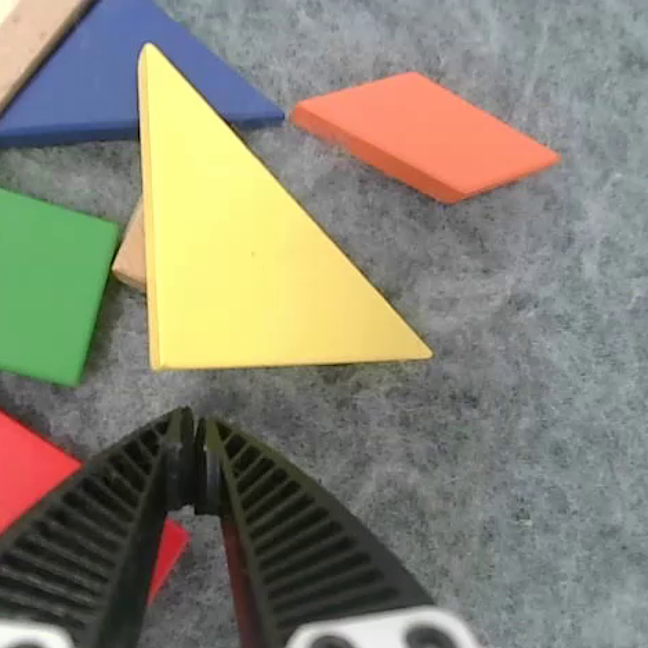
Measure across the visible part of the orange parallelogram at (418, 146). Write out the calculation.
True size ≈ 2.6 cm
Edges: (400, 181), (450, 90)
Size in pixels = √((450 - 400)² + (181 - 90)²) = 104 px
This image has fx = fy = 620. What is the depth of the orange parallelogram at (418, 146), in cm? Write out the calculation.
Depth = focal length × true size / size in pixels = 620 × 2.6 / 104 = 15.5 cm
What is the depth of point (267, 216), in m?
0.14
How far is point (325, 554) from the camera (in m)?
0.09
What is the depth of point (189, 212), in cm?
13.0
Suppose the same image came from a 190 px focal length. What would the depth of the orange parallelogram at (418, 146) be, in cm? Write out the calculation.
Depth = focal length × true size / size in pixels = 190 × 2.6 / 104 = 4.8 cm
